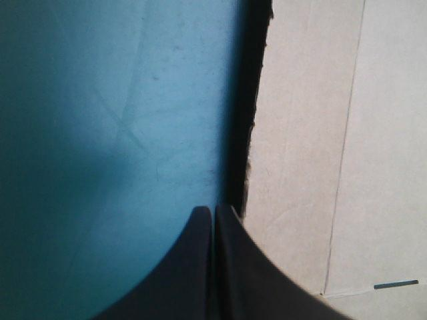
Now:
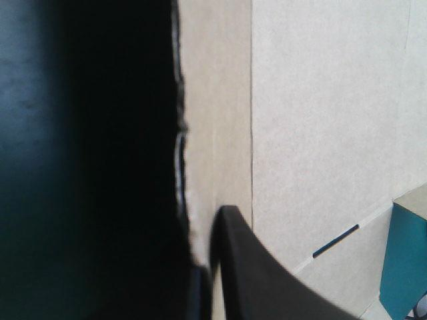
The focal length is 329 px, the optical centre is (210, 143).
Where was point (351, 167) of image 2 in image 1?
[413, 227]
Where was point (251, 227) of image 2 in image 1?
[328, 235]
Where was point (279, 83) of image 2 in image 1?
[362, 146]
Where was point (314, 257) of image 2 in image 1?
[375, 288]
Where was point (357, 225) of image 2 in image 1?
[416, 281]
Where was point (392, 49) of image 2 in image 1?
out of view
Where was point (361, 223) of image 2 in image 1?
[420, 280]
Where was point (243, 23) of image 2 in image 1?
[344, 107]
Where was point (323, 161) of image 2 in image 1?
[389, 212]
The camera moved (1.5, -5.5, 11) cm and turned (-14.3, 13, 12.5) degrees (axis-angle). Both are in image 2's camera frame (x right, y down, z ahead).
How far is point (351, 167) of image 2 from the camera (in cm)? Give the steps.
In image 1: (413, 227)
Lens distortion: small
With the camera's turn undone = (413, 227) rotated by (14.3, -13, -12.5) degrees = (322, 107)
Disparity in y = 107 − 167 = -60 px
Pixels from centre = 107 − 143 = -36 px
Depth = (focal length × move down − pixels from centre × move ahead) / disparity = (329 × (-5.5) − (-36) × 11) / (-60) = (-1809.5 − (-396)) / (-60) = -1413.5 / (-60) = 23.6 cm
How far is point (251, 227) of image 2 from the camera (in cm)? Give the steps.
In image 1: (328, 235)
Lens distortion: small
With the camera's turn undone = (328, 235) rotated by (14.3, -13, -12.5) degrees = (254, 131)
Disparity in y = 131 − 227 = -96 px
Pixels from centre = 131 − 143 = -12 px
Depth = (focal length × move down − pixels from centre × move ahead) / disparity = (329 × (-5.5) − (-12) × 11) / (-96) = (-1809.5 − (-132)) / (-96) = -1677.5 / (-96) = 17.5 cm
